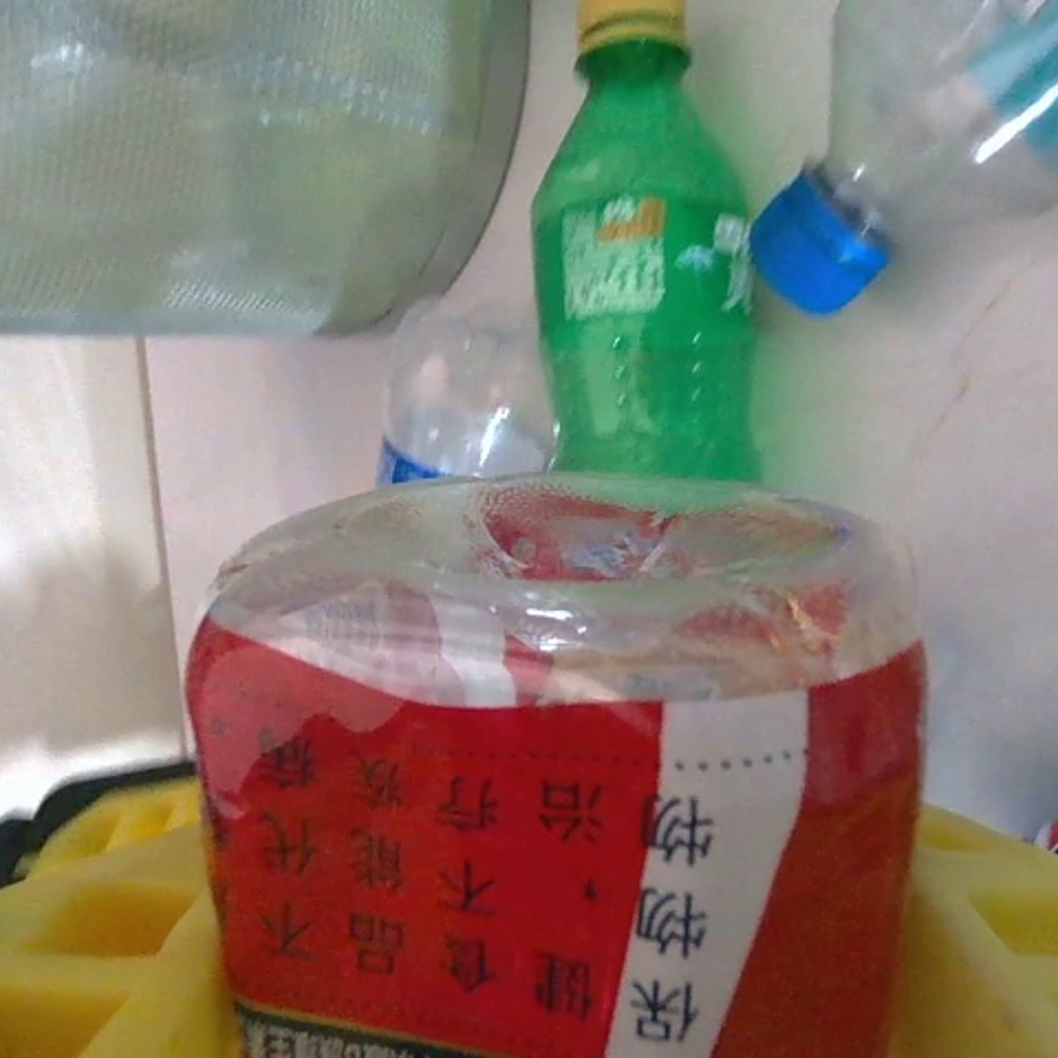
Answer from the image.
Which of the two gets the larger horizontal pixel coordinate, the green bottle near [642, 263] or the blue cap near [814, 258]? Answer: The blue cap
Swiping on a touchscreen showing this image from the green bottle near [642, 263] straight over to the blue cap near [814, 258], would the swipe go left or right? Answer: Right
